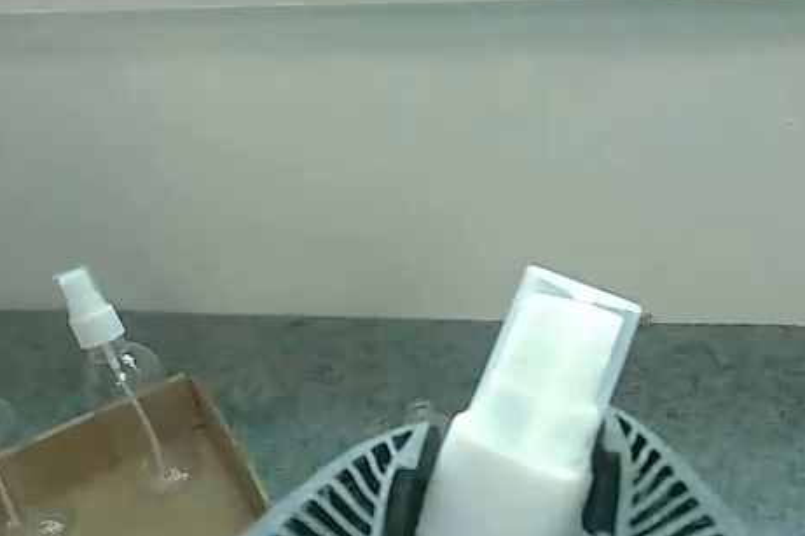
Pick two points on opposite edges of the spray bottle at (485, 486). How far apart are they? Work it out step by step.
Real span: about 2.2 cm
Edge pixels: (435, 470), (578, 516)
Span in the image = sqrt((578 - 435)^2 + (516 - 470)^2) = 150 px
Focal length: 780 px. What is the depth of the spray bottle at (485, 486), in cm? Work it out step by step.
Depth = focal length * real span / span in the image = 780 * 2.2 / 150 = 11.4 cm
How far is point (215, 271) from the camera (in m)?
0.59
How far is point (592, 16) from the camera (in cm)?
43.6
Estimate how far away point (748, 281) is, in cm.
52.9
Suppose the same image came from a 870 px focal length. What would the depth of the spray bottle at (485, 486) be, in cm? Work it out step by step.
Depth = focal length * real span / span in the image = 870 * 2.2 / 150 = 12.8 cm
